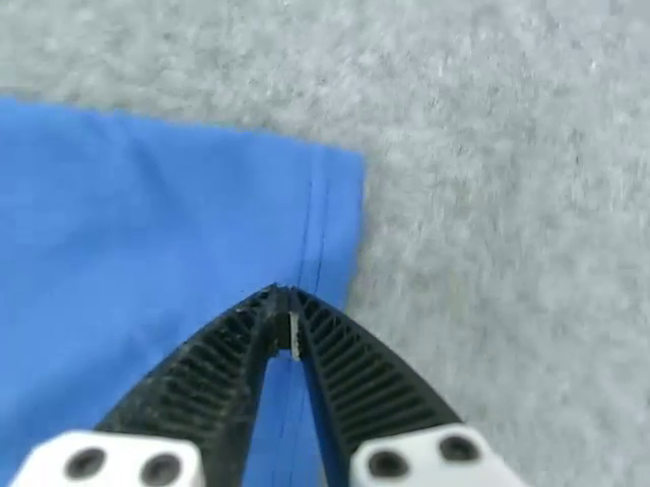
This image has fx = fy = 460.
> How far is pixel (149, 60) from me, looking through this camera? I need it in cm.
15.4cm
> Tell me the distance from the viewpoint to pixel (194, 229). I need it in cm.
15.3cm
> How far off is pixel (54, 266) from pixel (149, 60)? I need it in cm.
7.3cm
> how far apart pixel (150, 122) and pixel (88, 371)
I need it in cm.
8.1cm
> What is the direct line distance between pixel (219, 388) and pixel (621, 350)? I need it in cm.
19.7cm
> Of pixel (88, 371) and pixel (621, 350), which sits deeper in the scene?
pixel (621, 350)
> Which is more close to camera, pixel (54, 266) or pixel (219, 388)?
pixel (219, 388)
